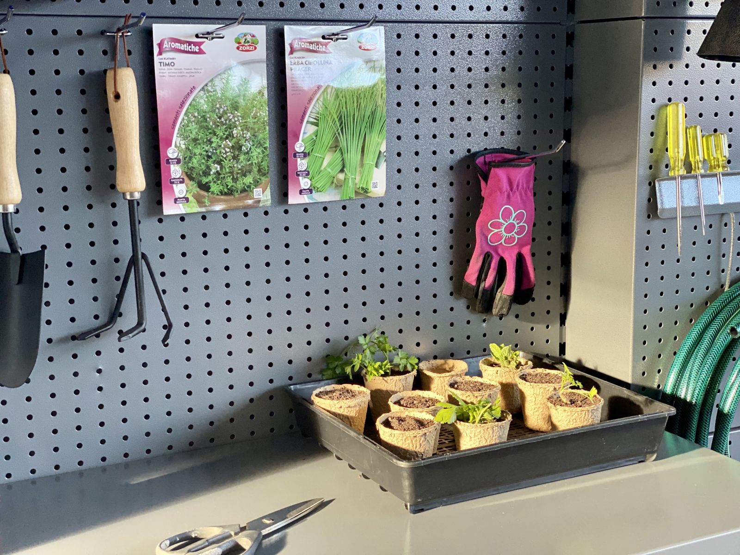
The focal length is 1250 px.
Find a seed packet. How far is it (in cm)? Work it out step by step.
Position in the image: (212, 117)
Edge pixels: (207, 25), (216, 209)
Size in the image = sqrt((216 - 207)^2 + (209 - 25)^2) = 184 px
Real size ≈ 20.4 cm
Distance = focal length * real size / size in the image = 1250 * 20.4 / 184 = 138.6 cm
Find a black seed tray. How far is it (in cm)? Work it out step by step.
Position in the image: (496, 462)
Edge pixels: (307, 435), (662, 432)
Size in the image = sqrt((662 - 307)^2 + (435 - 432)^2) = 355 px
Real size ≈ 38.0 cm
Distance = focal length * real size / size in the image = 1250 * 38.0 / 355 = 133.8 cm
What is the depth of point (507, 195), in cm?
152.4
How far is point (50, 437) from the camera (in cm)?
137.4
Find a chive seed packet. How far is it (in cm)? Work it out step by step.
Position in the image: (335, 114)
Edge pixels: (335, 27), (335, 200)
Size in the image = 200 - 27 = 173 px
Real size ≈ 20.0 cm
Distance = focal length * real size / size in the image = 1250 * 20.0 / 173 = 144.5 cm
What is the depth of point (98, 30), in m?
1.324
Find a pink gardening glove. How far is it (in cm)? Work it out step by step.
Position in the image: (502, 235)
Edge pixels: (497, 314), (506, 149)
Size in the image = sqrt((506 - 497)^2 + (314 - 149)^2) = 165 px
Real size ≈ 20.5 cm
Distance = focal length * real size / size in the image = 1250 * 20.5 / 165 = 155.3 cm
